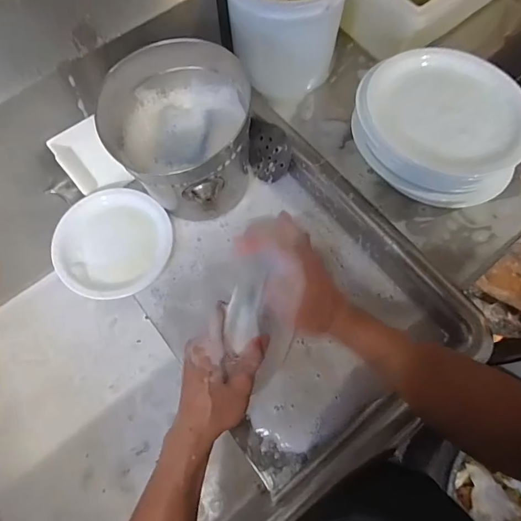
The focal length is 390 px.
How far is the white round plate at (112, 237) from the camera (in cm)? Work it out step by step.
Endpoints: (50, 246), (173, 246)
True size ≈ 19.9 cm
Size in pixels = 173 - 50 = 123 px
Distance from the camera = focal length × true size / size in pixels = 390 × 19.9 / 123 = 63.1 cm
